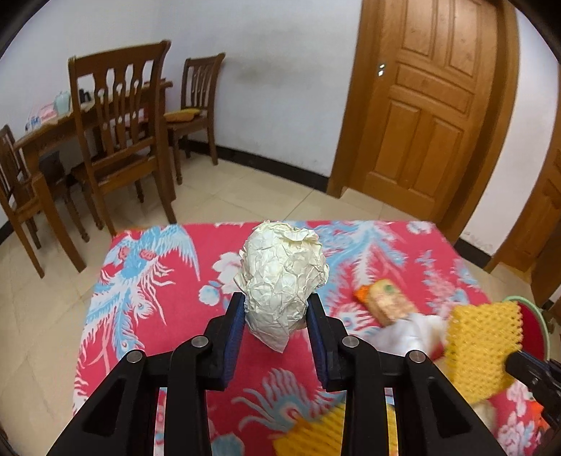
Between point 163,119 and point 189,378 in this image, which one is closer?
point 189,378

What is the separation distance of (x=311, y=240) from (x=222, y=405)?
150mm

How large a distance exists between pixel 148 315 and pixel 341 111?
4.442ft

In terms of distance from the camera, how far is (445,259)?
30.6 cm

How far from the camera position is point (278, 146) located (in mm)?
1512

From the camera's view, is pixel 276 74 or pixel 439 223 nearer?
pixel 276 74

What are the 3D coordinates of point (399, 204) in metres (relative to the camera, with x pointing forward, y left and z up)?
(1.466, -0.867, 0.182)

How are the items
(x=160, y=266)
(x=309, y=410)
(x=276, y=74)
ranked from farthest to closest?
(x=276, y=74) → (x=160, y=266) → (x=309, y=410)

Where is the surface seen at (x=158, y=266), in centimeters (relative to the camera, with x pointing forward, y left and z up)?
(23.5, 14.6, -4.4)

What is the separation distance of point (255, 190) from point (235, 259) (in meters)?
1.25

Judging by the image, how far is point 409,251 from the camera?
31.0cm

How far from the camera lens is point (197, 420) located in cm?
4.0

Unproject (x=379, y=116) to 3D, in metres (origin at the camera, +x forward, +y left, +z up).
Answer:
(1.236, -0.652, 0.741)

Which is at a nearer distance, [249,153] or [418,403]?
[418,403]

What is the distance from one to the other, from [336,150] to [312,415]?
138.5 centimetres

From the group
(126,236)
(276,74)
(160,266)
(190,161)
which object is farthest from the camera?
(190,161)

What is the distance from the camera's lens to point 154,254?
24.7 cm

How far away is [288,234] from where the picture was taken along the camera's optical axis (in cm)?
11.7

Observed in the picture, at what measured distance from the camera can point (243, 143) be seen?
5.336 feet

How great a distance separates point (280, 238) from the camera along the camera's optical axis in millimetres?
115

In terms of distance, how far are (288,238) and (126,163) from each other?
997 mm

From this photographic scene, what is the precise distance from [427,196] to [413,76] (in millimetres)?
839

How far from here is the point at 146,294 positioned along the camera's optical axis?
0.20 m
